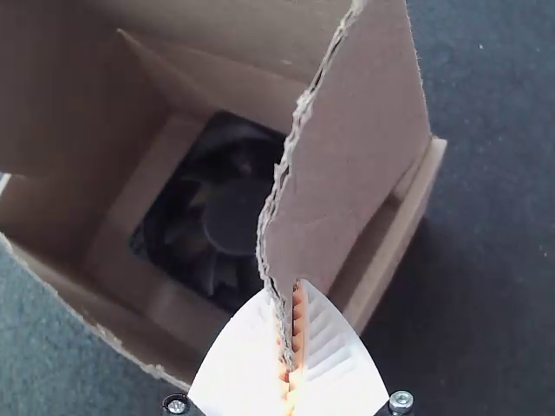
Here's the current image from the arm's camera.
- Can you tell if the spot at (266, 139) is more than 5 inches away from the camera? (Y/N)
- Y
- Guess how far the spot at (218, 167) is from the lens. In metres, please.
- 0.232 metres
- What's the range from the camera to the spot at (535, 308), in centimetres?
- 21.7 centimetres
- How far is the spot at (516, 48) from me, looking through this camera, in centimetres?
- 26.9 centimetres
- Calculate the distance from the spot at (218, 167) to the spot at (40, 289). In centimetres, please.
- 15.7 centimetres
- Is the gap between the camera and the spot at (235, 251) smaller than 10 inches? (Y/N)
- Y
